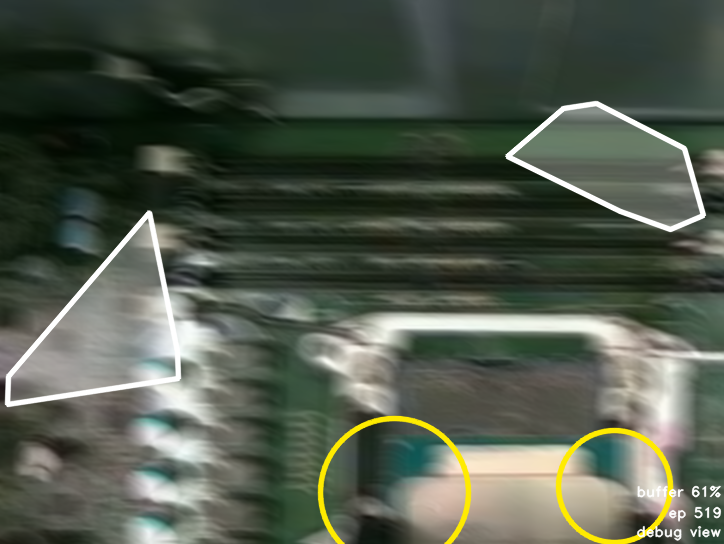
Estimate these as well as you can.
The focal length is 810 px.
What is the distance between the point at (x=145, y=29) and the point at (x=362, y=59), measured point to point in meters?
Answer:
Around 0.044 m
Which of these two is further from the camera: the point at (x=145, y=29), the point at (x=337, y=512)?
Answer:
The point at (x=337, y=512)
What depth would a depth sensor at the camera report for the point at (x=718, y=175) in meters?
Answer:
Around 0.197 m
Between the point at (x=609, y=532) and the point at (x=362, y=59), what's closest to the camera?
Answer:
The point at (x=609, y=532)
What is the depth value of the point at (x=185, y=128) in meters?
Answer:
Around 0.232 m
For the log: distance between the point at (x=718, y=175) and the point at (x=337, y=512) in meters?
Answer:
Around 0.135 m
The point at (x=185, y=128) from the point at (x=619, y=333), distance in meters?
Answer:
Around 0.133 m
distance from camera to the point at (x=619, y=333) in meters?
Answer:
Around 0.212 m
